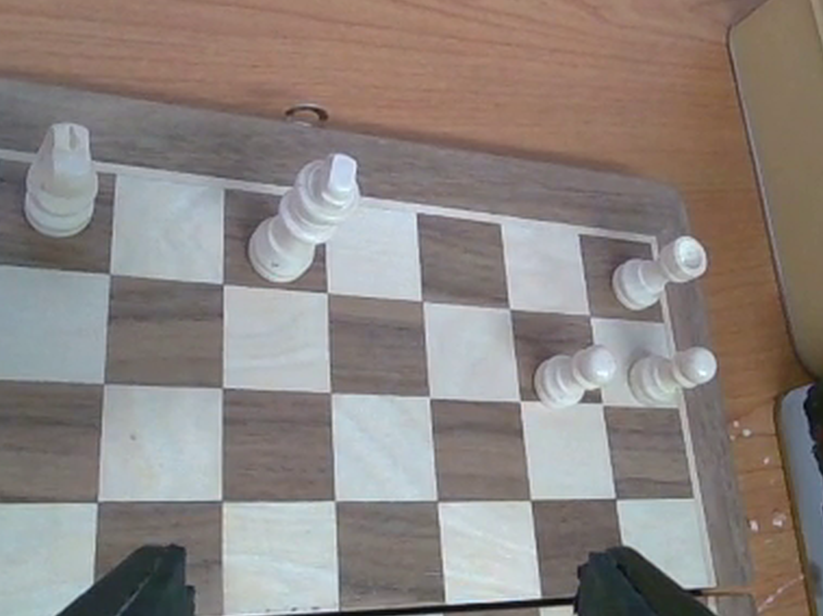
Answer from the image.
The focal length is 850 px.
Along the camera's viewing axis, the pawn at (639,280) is 281 mm out.
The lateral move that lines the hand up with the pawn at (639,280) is 84 mm right.
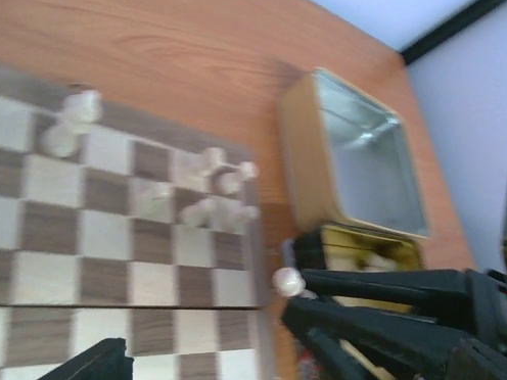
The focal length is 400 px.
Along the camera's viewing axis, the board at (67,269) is 223 mm out.
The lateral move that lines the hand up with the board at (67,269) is 124 mm left.
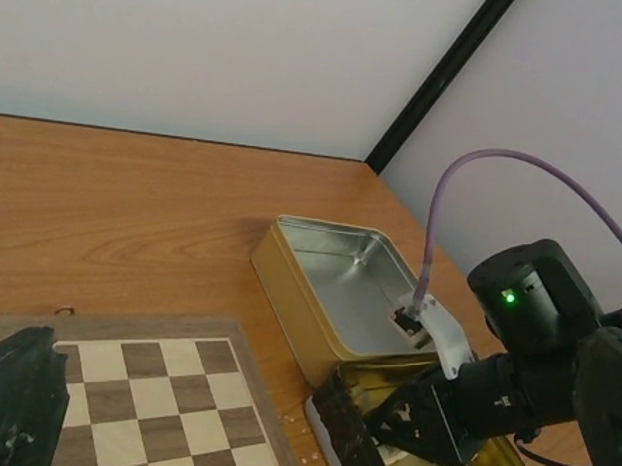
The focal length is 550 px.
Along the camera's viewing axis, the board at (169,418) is 371 mm out.
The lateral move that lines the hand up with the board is 101 mm left.
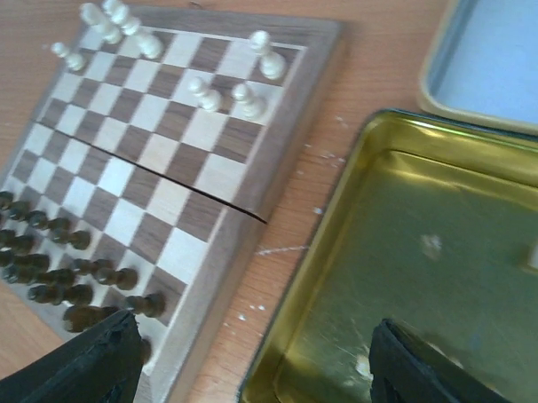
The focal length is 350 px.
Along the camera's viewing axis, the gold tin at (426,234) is 196 mm out.
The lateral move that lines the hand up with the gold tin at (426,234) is 95 mm right.
